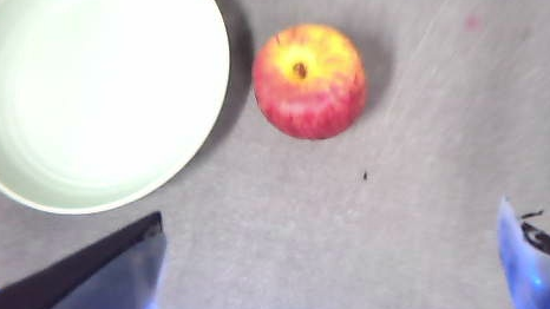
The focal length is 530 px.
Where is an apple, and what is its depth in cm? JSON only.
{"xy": [309, 79], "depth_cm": 31.6}
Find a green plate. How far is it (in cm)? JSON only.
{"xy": [92, 74], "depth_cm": 39.9}
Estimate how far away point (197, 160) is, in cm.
37.6
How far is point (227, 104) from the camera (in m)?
0.38
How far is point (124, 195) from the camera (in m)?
0.36
